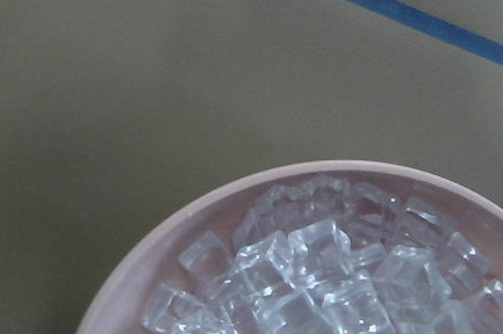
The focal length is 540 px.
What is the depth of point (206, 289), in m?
0.239
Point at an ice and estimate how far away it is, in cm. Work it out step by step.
Pixel: (170, 305)
Endpoints: (156, 331), (183, 291)
Apparent size = sqrt((183 - 156)**2 + (331 - 291)**2) = 48 px
True size ~ 2.0 cm
Depth = focal length * true size / apparent size = 540 * 2.0 / 48 = 22.5 cm
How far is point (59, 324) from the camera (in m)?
0.284
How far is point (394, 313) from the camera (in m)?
0.231
